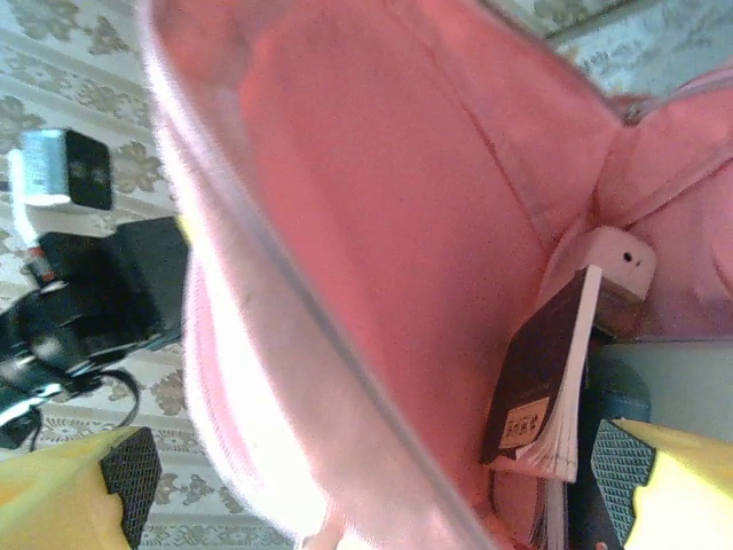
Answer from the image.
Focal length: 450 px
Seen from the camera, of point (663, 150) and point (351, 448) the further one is point (663, 150).
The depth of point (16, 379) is 22.8 centimetres.
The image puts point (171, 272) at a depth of 23.3 centimetres.
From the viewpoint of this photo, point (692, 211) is 24.0 centimetres away.
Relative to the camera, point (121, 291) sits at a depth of 23.2 centimetres.
